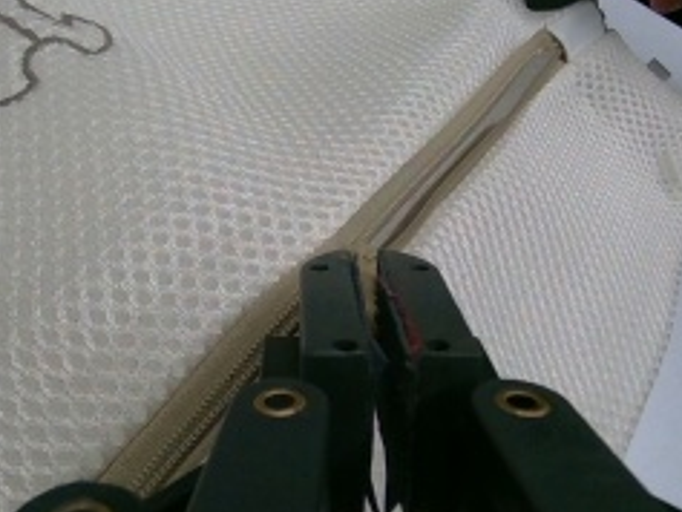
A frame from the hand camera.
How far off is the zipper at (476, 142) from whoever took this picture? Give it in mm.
196 millimeters.
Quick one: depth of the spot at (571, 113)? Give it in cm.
Looks like 23.2 centimeters.
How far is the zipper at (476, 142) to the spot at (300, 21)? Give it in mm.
Around 76 millimeters.
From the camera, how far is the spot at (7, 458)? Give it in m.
Roughly 0.094 meters.
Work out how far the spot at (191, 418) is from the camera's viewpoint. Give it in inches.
Close to 4.1 inches.
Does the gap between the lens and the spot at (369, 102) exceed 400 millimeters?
Nope.
